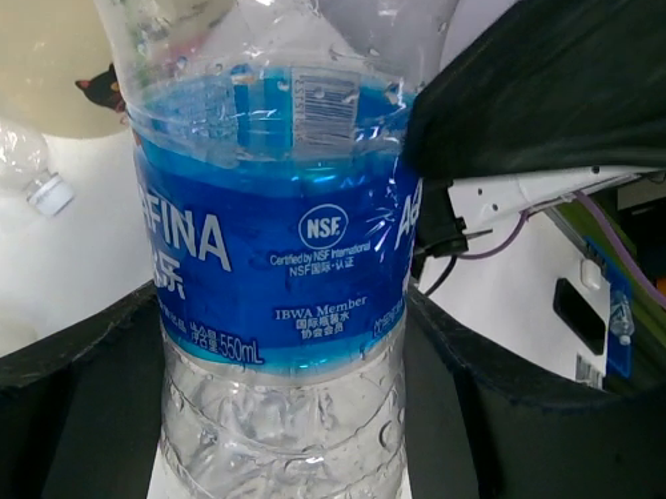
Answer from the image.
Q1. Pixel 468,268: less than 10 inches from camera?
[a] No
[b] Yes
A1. a

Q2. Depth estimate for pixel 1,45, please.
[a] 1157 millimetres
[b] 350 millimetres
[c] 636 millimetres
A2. b

